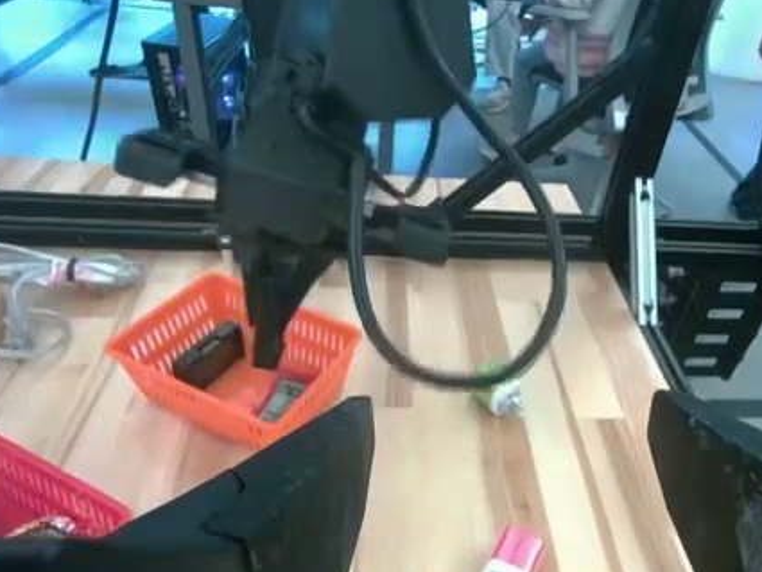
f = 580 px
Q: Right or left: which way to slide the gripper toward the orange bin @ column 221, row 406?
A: Left.
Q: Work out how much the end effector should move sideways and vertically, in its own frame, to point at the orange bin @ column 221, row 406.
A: 0.173 m to the left, 0.130 m down.
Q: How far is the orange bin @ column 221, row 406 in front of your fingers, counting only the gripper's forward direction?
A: 0.243 m.
